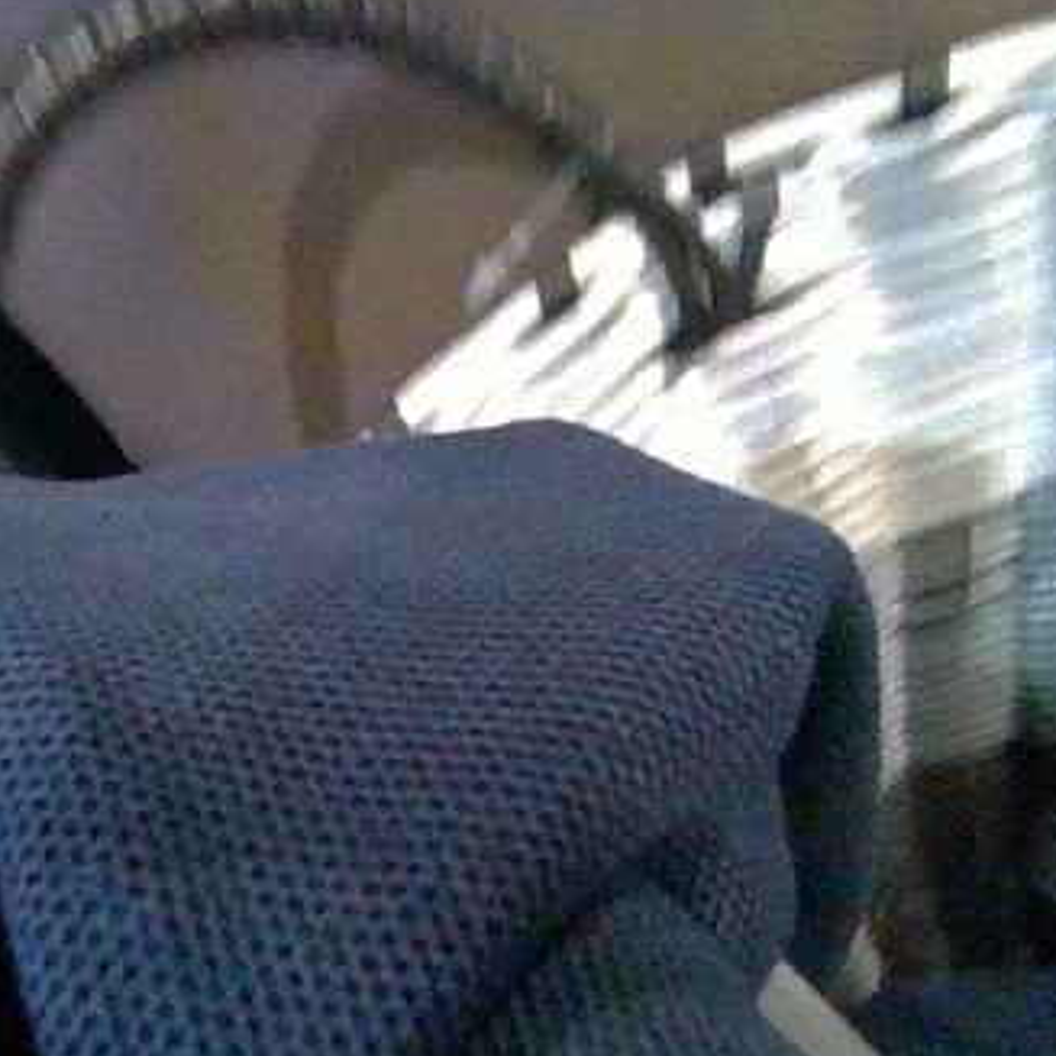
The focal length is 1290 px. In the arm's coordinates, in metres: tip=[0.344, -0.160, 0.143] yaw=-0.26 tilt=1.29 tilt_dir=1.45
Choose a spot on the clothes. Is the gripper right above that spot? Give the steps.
Clothes: pixel (360, 828)
Going straight down, the gripper lands at: (457, 804)
Offset right in the image: about 0.009 m, after correcting for the viewing angle (in raw pixels, the point is left of the landing spot)
Offset up in the image: about -0.021 m
Image right, in the arm's axes = (cos(yaw), sin(yaw)) = (cos(-0.26), sin(-0.26)) = (0.966, -0.257)
Image up, in the arm's axes = (-sin(yaw), cos(yaw)) = (0.257, 0.966)
Move = offset right * image right + offset up * image up = 0.009 * (0.966, -0.257) + (-0.021) * (0.257, 0.966) = (0.003, -0.023) m
Target = tip + move = (0.344, -0.160) + (0.003, -0.023) = (0.347, -0.183) m
Distance to move = sqrt(0.003^2 + (-0.023)^2) = 0.023 m
Lined up (within 0.02 m)? 0.023 >= 0.02, so no
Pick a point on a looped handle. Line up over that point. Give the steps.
Looped handle: pixel (259, 4)
Going straight down, the gripper lands at: (457, 804)
Offset right in the image: about -0.017 m
Offset up in the image: about 0.117 m
Image right, in the arm's axes = (cos(yaw), sin(yaw)) = (cos(-0.26), sin(-0.26)) = (0.966, -0.257)
Image up, in the arm's axes = (-sin(yaw), cos(yaw)) = (0.257, 0.966)
Move = offset right * image right + offset up * image up = -0.017 * (0.966, -0.257) + 0.117 * (0.257, 0.966) = (0.014, 0.117) m
Target = tip + move = (0.344, -0.160) + (0.014, 0.117) = (0.358, -0.043) m
Distance to move = sqrt(0.014^2 + 0.117^2) = 0.118 m
Lined up before moving (within 0.02 m)? 0.118 >= 0.02, so no
